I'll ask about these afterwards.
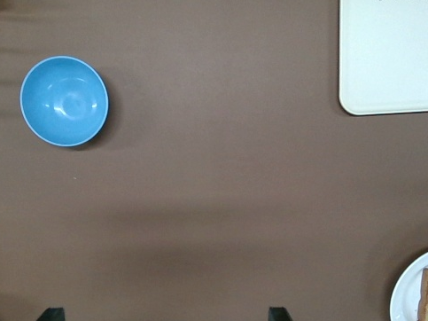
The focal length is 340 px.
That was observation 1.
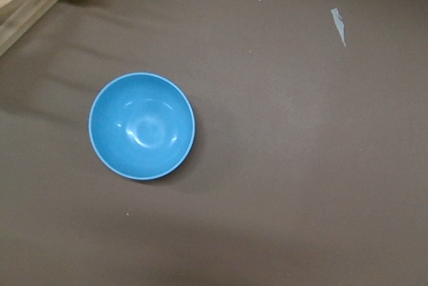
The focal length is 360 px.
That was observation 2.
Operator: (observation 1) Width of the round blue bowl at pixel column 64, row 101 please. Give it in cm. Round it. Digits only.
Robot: 14
